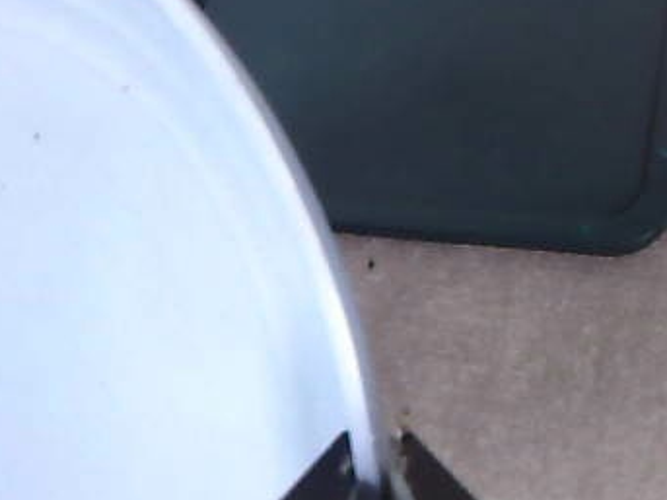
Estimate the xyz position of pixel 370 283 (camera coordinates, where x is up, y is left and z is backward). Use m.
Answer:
(-0.013, -0.015, -0.355)

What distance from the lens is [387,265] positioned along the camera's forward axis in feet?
1.163

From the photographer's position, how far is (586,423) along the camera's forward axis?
0.309m

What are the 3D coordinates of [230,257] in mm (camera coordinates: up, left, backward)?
(-1, 17, -150)

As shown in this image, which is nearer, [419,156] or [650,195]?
[650,195]

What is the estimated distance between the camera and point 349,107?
38.0cm

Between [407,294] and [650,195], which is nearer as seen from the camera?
[650,195]

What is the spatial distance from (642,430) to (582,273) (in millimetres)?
62

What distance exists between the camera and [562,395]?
0.314 m

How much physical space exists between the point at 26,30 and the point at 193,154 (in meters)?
0.039

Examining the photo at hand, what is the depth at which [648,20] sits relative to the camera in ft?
1.134

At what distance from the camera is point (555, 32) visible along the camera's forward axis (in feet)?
1.175

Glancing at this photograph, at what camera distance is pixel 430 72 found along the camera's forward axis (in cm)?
37.2

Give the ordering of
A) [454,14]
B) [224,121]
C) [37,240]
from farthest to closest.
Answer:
[454,14] → [37,240] → [224,121]

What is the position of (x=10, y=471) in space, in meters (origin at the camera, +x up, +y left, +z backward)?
(-0.047, 0.069, -0.189)

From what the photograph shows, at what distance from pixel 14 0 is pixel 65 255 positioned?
0.152 feet

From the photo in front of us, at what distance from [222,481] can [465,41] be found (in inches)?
10.19

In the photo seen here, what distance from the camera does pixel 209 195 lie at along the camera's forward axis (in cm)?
14.8

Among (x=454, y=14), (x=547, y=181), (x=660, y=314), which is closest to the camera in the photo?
(x=660, y=314)

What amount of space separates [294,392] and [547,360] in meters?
0.194

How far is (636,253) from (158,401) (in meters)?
0.215

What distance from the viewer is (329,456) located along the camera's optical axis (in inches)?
4.64
